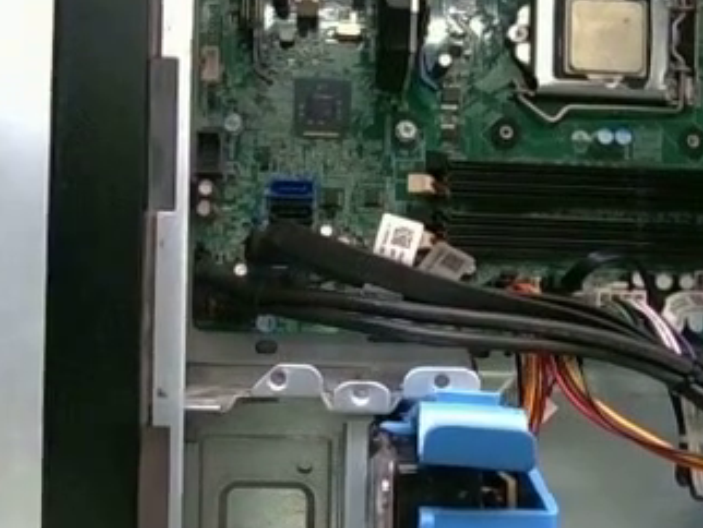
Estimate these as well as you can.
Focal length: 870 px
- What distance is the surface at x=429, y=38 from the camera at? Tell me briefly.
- Measured from the camera, the surface at x=429, y=38 is 34.5 centimetres away.
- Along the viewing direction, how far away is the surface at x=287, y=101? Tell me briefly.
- From the lens, the surface at x=287, y=101 is about 34.0 centimetres away.
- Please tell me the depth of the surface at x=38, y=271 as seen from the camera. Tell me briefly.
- From where the picture was taken, the surface at x=38, y=271 is about 34.9 centimetres away.
